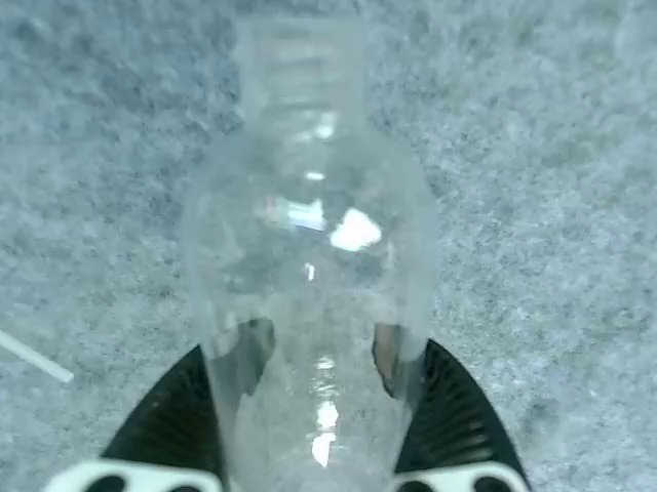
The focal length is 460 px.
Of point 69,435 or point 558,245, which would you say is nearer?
point 558,245

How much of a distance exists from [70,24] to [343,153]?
72mm

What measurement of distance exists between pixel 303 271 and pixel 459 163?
0.176 ft

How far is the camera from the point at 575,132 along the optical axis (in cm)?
12.0

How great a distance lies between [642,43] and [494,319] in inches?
3.21

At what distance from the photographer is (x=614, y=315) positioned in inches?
5.52

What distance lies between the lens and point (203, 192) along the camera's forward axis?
0.130 meters

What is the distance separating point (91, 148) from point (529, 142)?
11.3 cm

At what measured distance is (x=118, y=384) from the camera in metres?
0.150

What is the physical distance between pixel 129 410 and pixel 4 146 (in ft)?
0.293

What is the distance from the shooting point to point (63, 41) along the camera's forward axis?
110 mm

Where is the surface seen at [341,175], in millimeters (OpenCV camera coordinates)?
(0, -20, 130)

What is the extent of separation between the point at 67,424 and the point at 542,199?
0.548 feet

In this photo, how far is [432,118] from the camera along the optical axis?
0.118 meters

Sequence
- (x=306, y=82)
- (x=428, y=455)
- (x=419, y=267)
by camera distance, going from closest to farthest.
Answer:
(x=428, y=455) < (x=306, y=82) < (x=419, y=267)

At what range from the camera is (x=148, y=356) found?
14.5 cm

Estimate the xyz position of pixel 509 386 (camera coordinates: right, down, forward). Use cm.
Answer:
(5.5, 4.6, 15.1)

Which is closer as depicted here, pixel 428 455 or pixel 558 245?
pixel 428 455

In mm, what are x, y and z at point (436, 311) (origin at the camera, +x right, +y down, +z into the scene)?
(29, 20, 140)

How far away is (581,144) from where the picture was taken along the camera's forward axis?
0.121m

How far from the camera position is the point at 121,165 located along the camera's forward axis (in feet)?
0.400

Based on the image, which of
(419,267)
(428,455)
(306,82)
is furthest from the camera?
(419,267)

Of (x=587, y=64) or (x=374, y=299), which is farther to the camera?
(x=374, y=299)
